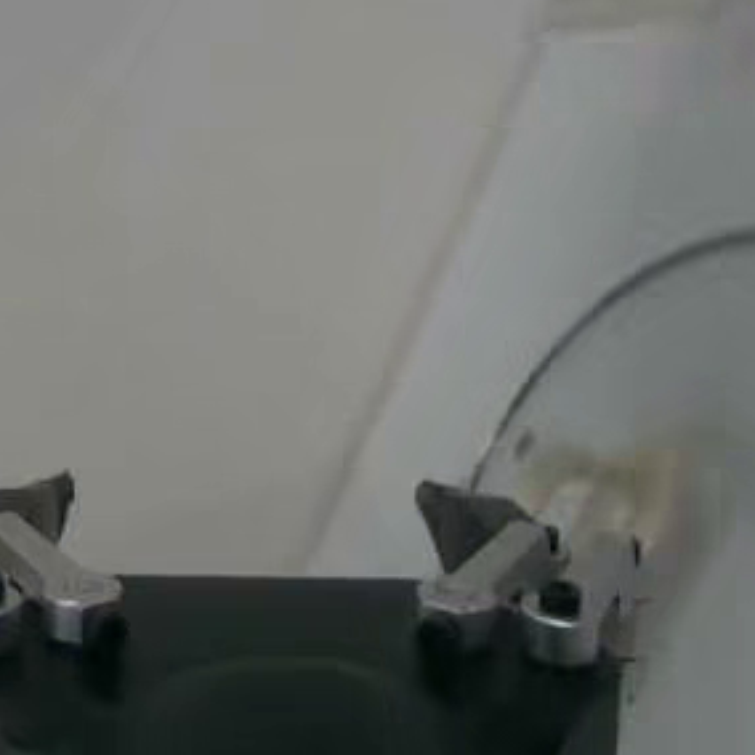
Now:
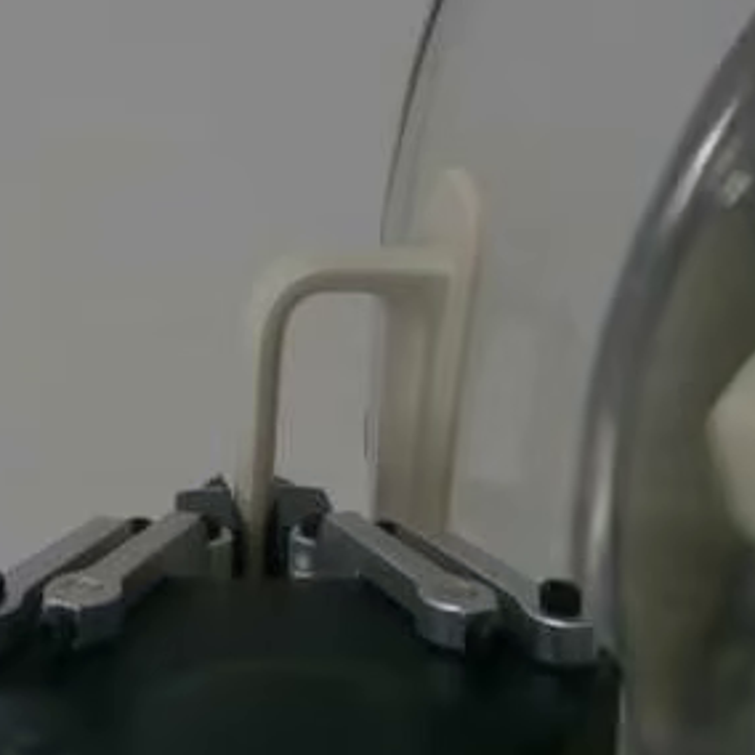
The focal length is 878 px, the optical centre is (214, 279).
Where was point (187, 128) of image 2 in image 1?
out of view
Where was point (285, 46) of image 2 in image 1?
out of view
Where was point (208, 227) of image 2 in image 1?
out of view
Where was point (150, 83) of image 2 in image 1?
out of view
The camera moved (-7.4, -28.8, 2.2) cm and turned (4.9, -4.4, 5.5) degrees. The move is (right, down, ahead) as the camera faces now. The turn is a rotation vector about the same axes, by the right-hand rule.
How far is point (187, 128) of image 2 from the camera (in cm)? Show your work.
In image 1: out of view, so can't triangulate
Depth ≈ 49.6 cm
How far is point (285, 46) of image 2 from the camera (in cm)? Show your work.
In image 1: out of view, so can't triangulate
Depth ≈ 49.1 cm
